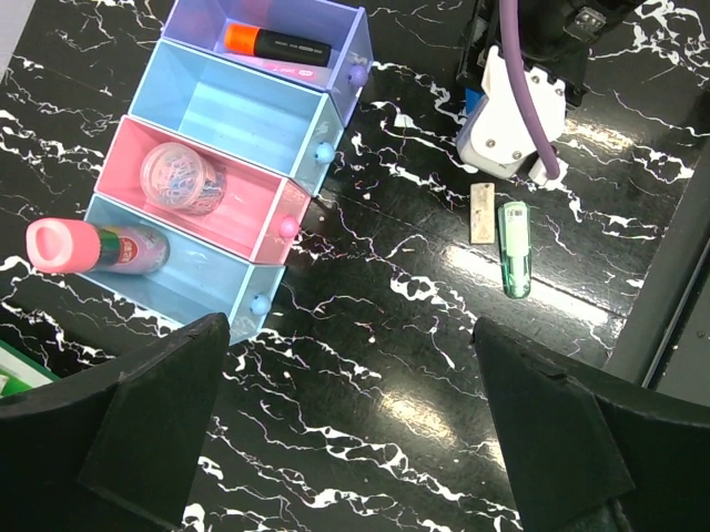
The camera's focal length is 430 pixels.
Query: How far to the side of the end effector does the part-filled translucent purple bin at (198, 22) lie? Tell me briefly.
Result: Maybe 152 millimetres to the left.
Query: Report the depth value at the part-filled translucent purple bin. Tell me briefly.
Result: 409 millimetres or so.
